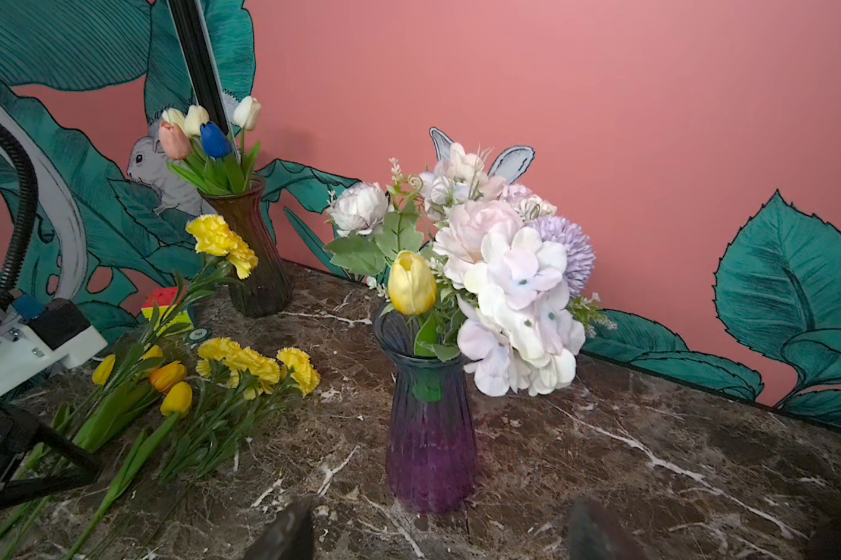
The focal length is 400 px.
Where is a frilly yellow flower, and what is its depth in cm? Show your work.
Pixel: (306, 377)
Edge pixels: (286, 347), (315, 388)
Span in pixels = √((315 − 286)² + (388 − 347)²) = 50 px
Physical span ≈ 6.6 cm
Depth = focal length × physical span ÷ span in pixels = 400 × 6.6 ÷ 50 = 52.8 cm
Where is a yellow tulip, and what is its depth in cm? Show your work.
Pixel: (413, 288)
Edge pixels: (412, 252), (412, 315)
Span in pixels = 315 − 252 = 63 px
Physical span ≈ 4.0 cm
Depth = focal length × physical span ÷ span in pixels = 400 × 4.0 ÷ 63 = 25.4 cm
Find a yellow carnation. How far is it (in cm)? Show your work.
Pixel: (207, 229)
Edge pixels: (195, 218), (226, 254)
Span in pixels = √((226 − 195)² + (254 − 218)²) = 48 px
Physical span ≈ 4.5 cm
Depth = focal length × physical span ÷ span in pixels = 400 × 4.5 ÷ 48 = 37.5 cm
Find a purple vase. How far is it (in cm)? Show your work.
Pixel: (433, 462)
Edge pixels: (391, 414), (469, 407)
Span in pixels = √((469 − 391)² + (414 − 407)²) = 78 px
Physical span ≈ 7.7 cm
Depth = focal length × physical span ÷ span in pixels = 400 × 7.7 ÷ 78 = 39.5 cm
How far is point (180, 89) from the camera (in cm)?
72.3
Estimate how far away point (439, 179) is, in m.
0.354
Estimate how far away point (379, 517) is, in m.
0.438
